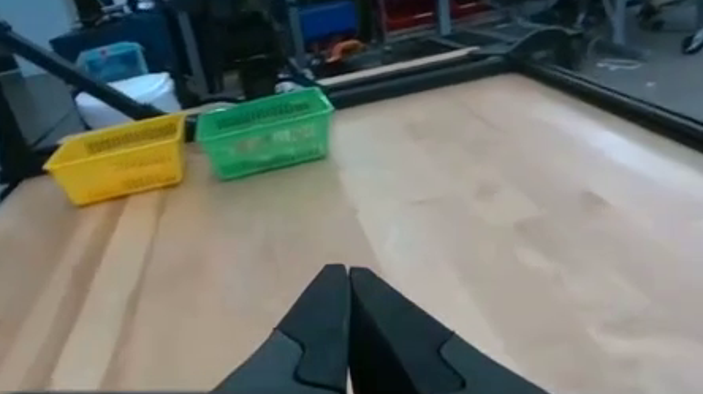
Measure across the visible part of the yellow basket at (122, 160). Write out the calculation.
True size ≈ 14.3 cm
Edges: (53, 176), (183, 147)
Size in the image = sqrt((183 - 53)^2 + (176 - 147)^2) = 133 px
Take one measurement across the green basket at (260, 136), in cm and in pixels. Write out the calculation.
True size ≈ 13.7 cm
Edges: (205, 148), (330, 119)
Size in the image = sqrt((330 - 205)^2 + (148 - 119)^2) = 128 px
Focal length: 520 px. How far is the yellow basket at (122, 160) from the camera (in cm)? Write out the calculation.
Distance from the camera = focal length * true size / size in the image = 520 * 14.3 / 133 = 55.9 cm
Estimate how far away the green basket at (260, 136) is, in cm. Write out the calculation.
Distance from the camera = focal length * true size / size in the image = 520 * 13.7 / 128 = 55.7 cm
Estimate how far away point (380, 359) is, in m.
0.08
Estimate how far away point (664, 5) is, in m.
3.67
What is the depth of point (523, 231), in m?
0.39
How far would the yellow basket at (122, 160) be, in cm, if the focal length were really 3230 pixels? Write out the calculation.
Distance from the camera = focal length * true size / size in the image = 3230 * 14.3 / 133 = 347.3 cm
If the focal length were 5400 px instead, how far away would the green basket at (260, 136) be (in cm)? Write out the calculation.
Distance from the camera = focal length * true size / size in the image = 5400 * 13.7 / 128 = 578.0 cm
